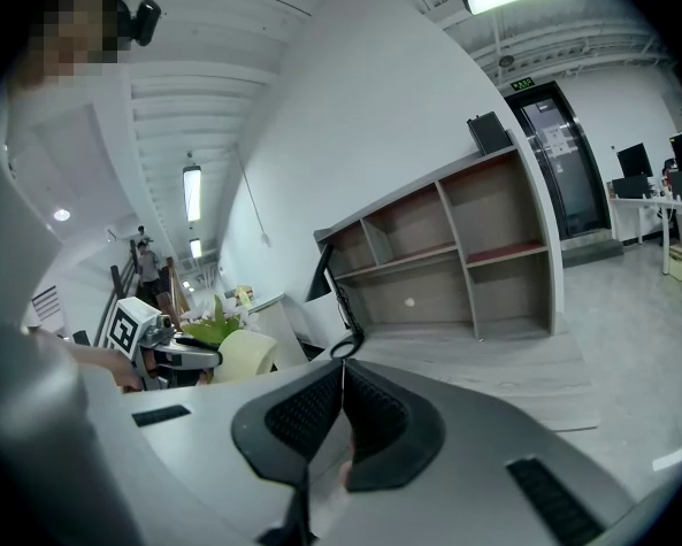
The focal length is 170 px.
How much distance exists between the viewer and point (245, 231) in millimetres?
2161

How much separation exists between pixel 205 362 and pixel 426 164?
0.836 metres

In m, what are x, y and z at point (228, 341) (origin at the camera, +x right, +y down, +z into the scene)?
(-0.183, 0.110, 0.242)

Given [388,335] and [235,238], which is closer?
[388,335]

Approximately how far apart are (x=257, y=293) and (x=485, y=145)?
289.1 cm

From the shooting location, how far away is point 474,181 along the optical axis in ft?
1.508

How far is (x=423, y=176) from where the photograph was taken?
22.68 inches

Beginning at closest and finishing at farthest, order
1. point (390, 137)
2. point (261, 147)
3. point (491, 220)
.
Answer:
1. point (491, 220)
2. point (390, 137)
3. point (261, 147)

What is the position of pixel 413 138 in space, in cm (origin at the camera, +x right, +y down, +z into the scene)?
(27.8, -53.0, 55.0)

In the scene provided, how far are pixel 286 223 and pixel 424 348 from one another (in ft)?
4.254

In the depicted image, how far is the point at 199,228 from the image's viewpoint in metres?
3.226

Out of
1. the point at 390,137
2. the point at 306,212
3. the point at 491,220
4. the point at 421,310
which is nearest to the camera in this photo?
the point at 491,220

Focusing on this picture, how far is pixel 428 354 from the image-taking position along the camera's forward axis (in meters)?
0.542

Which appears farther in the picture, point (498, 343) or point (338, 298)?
point (338, 298)

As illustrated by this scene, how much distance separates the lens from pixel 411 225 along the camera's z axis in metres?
0.678

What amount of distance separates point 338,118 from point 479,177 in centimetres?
74.4

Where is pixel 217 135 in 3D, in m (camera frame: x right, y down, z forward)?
(-1.399, -1.557, 1.428)

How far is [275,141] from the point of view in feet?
3.842

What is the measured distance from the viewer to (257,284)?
2421 millimetres

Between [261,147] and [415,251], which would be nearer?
[415,251]

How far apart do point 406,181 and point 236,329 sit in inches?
29.48

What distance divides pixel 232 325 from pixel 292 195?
114.6 cm

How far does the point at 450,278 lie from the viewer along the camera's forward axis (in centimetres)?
62.7
